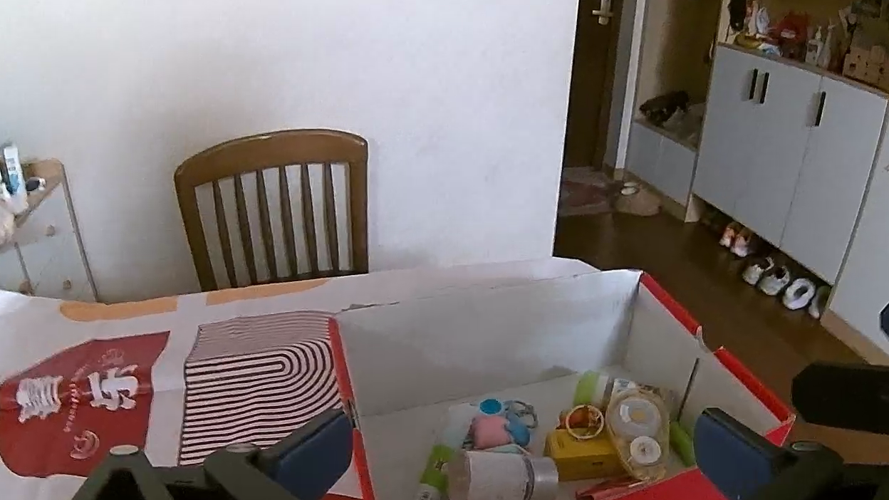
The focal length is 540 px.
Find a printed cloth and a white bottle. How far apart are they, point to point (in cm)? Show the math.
Printed cloth: at (103, 396), depth ≈ 39.5 cm
White bottle: at (506, 478), depth ≈ 33.0 cm
Gap in the image plane ≈ 40.2 cm
Depth gap = 39.5 − 33.0 = 6.5 cm
Distance = √(gap in the image plane² + depth gap²) = √(40.2² + 6.5²) = 40.7 cm
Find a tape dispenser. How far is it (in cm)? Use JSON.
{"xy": [640, 431], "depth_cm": 38.9}
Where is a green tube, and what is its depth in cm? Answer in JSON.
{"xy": [434, 485], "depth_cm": 35.8}
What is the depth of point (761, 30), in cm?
222.4
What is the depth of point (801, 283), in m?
2.055
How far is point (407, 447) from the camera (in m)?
0.416
